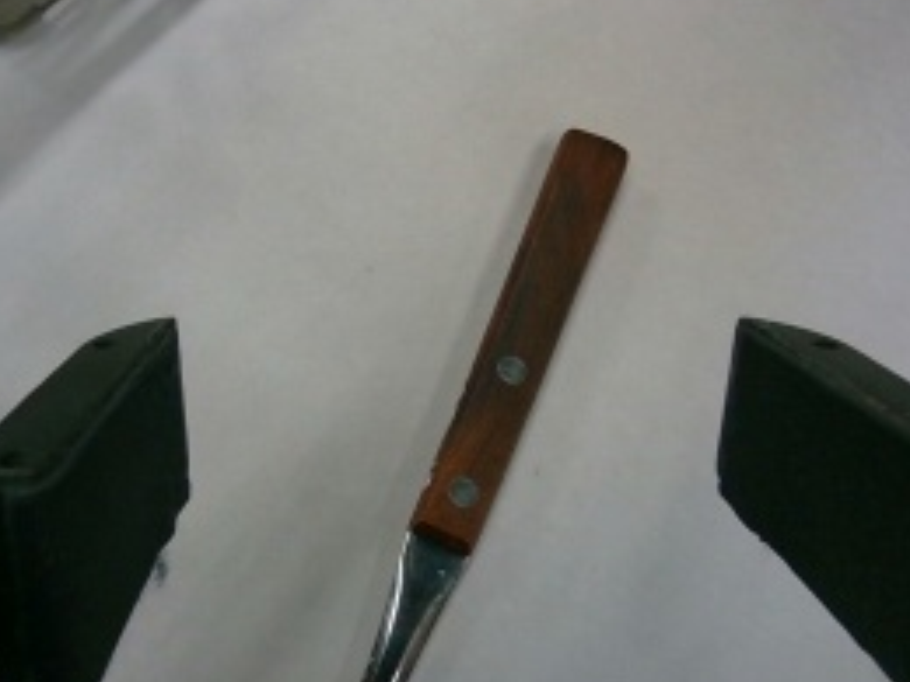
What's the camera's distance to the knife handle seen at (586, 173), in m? Close to 0.172 meters.
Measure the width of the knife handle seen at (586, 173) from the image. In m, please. Somewhere near 0.015 meters.
